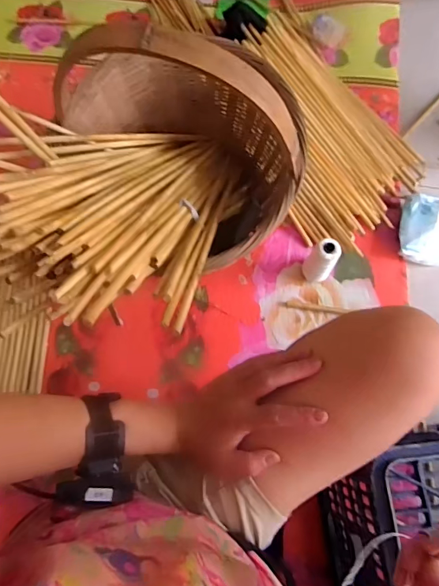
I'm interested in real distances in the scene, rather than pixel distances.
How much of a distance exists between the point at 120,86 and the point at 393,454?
0.752 meters

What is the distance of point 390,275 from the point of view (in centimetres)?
87.0

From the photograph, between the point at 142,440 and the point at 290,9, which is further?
the point at 290,9

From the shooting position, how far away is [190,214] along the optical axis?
26.13 inches

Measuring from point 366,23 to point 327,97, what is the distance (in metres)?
0.306

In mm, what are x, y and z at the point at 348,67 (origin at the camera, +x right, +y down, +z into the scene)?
(319, -558, 1026)

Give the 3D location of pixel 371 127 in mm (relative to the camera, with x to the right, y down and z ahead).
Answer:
(340, -369, 925)

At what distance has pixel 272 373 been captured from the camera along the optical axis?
37.5 cm

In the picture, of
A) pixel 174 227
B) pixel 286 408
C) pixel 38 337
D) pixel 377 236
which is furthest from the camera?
pixel 377 236

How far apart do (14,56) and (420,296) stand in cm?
111.7

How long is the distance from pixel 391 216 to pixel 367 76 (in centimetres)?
39.5

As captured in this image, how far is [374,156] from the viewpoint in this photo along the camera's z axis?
0.894 metres

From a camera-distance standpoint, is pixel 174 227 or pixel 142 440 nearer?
pixel 142 440

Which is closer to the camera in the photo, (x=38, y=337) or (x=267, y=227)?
(x=267, y=227)

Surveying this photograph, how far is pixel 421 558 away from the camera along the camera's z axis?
258 mm

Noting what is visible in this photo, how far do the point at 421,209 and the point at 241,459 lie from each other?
0.709m

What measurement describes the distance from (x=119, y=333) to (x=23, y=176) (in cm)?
36.7

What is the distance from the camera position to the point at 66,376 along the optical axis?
0.784 metres

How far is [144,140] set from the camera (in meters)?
0.776

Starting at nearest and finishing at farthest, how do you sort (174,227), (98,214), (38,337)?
(98,214)
(174,227)
(38,337)

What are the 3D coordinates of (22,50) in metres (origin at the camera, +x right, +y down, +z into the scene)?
(-0.488, -0.600, 1.023)

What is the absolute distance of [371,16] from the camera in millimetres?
1040

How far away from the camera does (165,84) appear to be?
0.852m
